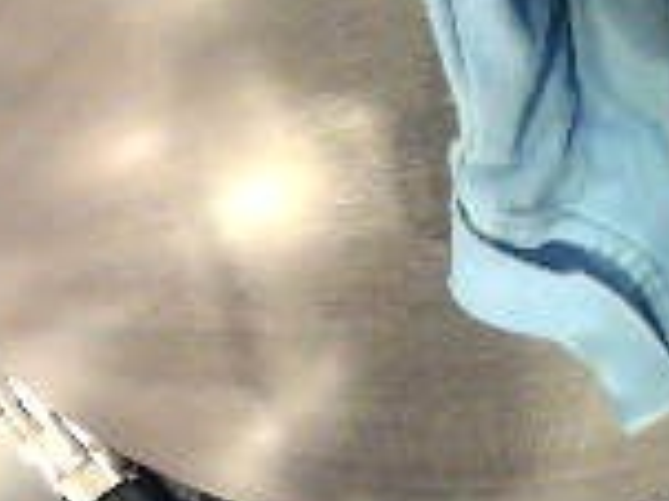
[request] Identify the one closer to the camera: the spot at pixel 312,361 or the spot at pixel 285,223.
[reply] the spot at pixel 285,223
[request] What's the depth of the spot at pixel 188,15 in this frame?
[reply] approx. 112 millimeters
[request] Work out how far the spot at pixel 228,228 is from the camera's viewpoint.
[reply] approx. 149 millimeters
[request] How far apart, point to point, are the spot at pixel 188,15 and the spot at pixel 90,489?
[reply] approx. 2291 millimeters
